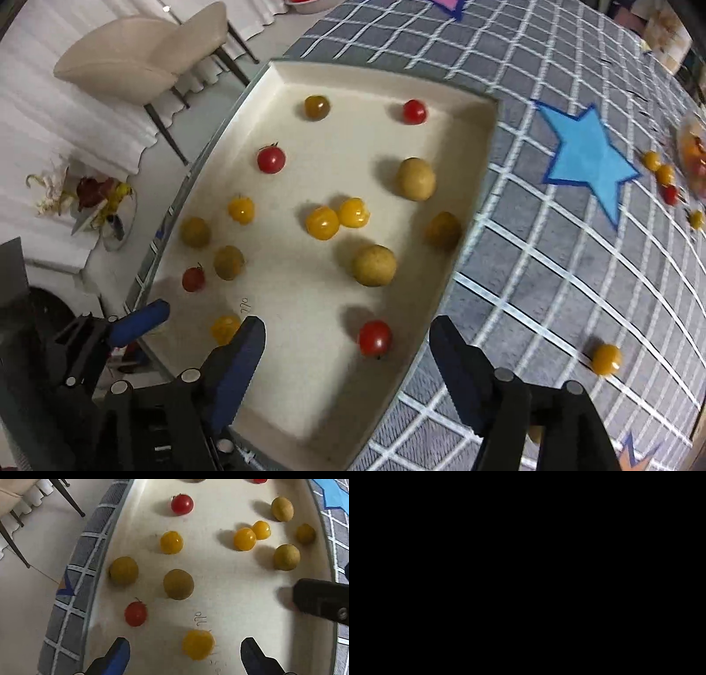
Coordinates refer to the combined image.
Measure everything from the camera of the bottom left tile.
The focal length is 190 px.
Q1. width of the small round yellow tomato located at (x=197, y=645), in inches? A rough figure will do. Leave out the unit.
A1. 1

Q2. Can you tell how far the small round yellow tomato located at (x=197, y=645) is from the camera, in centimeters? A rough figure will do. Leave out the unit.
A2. 13

